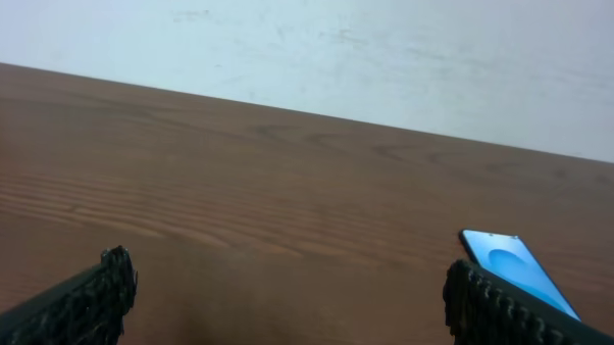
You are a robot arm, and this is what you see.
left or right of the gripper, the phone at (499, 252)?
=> Right.
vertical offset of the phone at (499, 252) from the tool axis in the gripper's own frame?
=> 17.9cm down.
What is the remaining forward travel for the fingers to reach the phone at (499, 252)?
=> 21.3cm.
